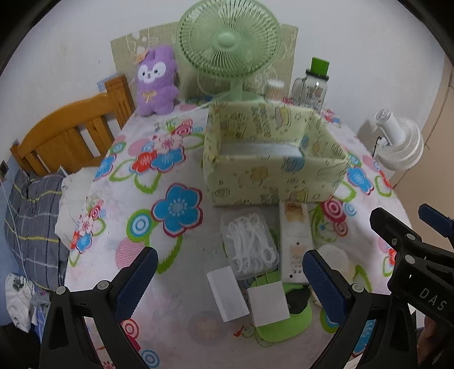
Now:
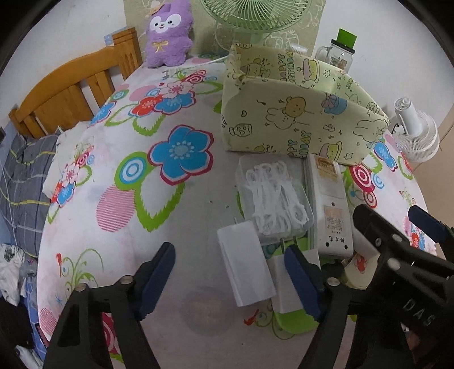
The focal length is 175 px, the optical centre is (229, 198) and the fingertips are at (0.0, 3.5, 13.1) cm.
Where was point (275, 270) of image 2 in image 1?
[249, 297]
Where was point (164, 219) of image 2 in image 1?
[170, 264]
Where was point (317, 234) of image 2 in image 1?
[282, 269]
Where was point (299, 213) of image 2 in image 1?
[268, 254]
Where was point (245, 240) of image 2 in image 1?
[226, 279]
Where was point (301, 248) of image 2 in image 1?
[269, 280]
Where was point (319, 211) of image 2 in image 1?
[284, 251]
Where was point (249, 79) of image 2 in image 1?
[220, 160]
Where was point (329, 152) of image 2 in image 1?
[298, 196]
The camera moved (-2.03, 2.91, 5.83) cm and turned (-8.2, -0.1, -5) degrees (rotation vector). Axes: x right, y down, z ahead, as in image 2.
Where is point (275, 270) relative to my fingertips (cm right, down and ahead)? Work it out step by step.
In image 1: (249, 297)
Lens distortion: large, but it mostly cancels out here
Without the rotation = (249, 297) rotated by (8.2, 0.1, 5) degrees = (241, 268)
Disparity in x = 241 - 275 = -34 px
Pixels from centre = 241 - 229 = 12 px
Depth = (focal length × move right - pixels from centre × move ahead) / disparity = (175 × (-2.03) - 12 × 5.83) / (-34) = (-355.25 - 69.96) / (-34) = -425.21 / (-34) = 12.5 cm
Right of the camera ≈ 3.7 cm
Down from the camera ≈ 5.6 cm
Offset = (right, down, depth) - fingertips = (3.7, 5.6, 12.5) - (0.0, 3.5, 13.1) = (3.7, 2.1, -0.6) cm
Between the fingers? no
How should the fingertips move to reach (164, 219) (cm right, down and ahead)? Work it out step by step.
In image 1: (170, 264)
Lens distortion: too large to triangulate
Depth ≈ 16.5 cm
Right of the camera ≈ -6.4 cm
Down from the camera ≈ 2.1 cm
Offset = (right, down, depth) - fingertips = (-6.4, 2.1, 16.5) - (0.0, 3.5, 13.1) = (-6.4, -1.4, 3.4) cm
Between the fingers? no
